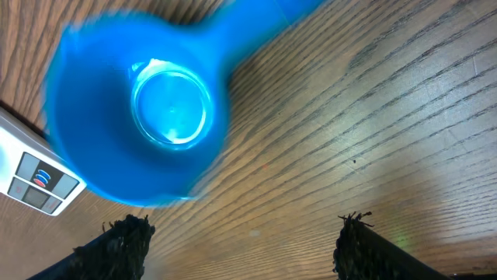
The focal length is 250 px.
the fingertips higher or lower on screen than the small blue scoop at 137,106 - Lower
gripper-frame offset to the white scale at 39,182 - Left 23.2 cm, down 8.8 cm, forward 15.9 cm
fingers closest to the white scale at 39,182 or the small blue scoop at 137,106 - The small blue scoop
